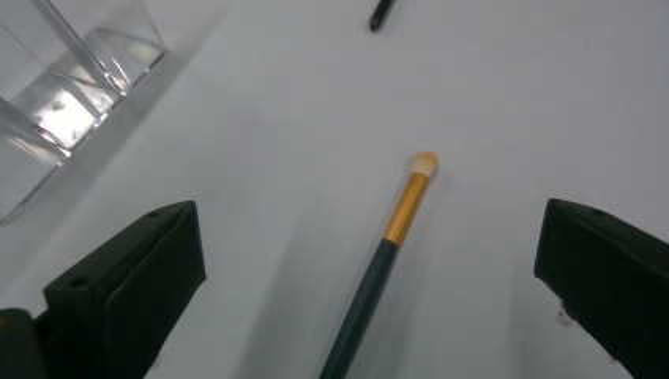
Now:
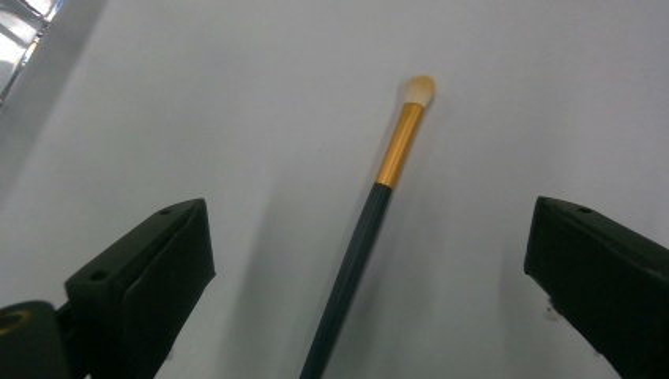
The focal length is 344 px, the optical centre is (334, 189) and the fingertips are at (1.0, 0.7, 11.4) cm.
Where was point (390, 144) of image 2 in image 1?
[397, 206]
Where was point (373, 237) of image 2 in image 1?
[379, 289]
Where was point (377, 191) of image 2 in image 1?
[384, 247]
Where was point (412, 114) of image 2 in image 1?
[417, 182]
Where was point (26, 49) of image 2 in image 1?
[98, 117]
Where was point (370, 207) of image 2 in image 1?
[377, 260]
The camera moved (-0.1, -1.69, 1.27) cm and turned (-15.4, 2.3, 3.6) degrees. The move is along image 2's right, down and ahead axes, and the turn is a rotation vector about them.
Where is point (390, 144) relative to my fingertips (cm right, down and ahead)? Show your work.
In image 1: (397, 206)
Lens distortion: small
Corrected for the turn = (397, 206) rotated by (15.4, -2.3, -3.6) degrees = (382, 109)
Parallax in y = 109 - 144 = -35 px
Pixels from centre = 109 - 189 = -80 px
Depth = (focal length * move down - pixels from centre * move ahead) / parallax = (344 * (-1.69) - (-80) * 1.27) / (-35) = (-581.36 - (-101.6)) / (-35) = -479.76 / (-35) = 13.7 cm
Right of the camera = (x - centre x) * depth / focal length = (390 - 334) * 13.7 / 344 = 2.2 cm
Down from the camera = (y - centre y) * depth / focal length = (144 - 189) * 13.7 / 344 = -1.8 cm
Offset = (right, down, depth) - fingertips = (2.2, -1.8, 13.7) - (1.0, 0.7, 11.4) = (1.2, -2.5, 2.3) cm
Would closing now pinch that exact spot? no
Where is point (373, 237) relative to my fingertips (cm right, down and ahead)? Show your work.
In image 1: (379, 289)
Lens distortion: small
Corrected for the turn = (379, 289) rotated by (15.4, -2.3, -3.6) degrees = (367, 191)
Parallax in y = 191 - 237 = -46 px
Pixels from centre = 191 - 189 = 2 px
Depth = (focal length * move down - pixels from centre * move ahead) / parallax = (344 * (-1.69) - 2 * 1.27) / (-46) = (-581.36 - 2.54) / (-46) = -583.9 / (-46) = 12.7 cm
Right of the camera = (x - centre x) * depth / focal length = (373 - 334) * 12.7 / 344 = 1.4 cm
Down from the camera = (y - centre y) * depth / focal length = (237 - 189) * 12.7 / 344 = 1.8 cm
Offset = (right, down, depth) - fingertips = (1.4, 1.8, 12.7) - (1.0, 0.7, 11.4) = (0.4, 1.1, 1.3) cm
Would closing now pinch that exact spot? maybe
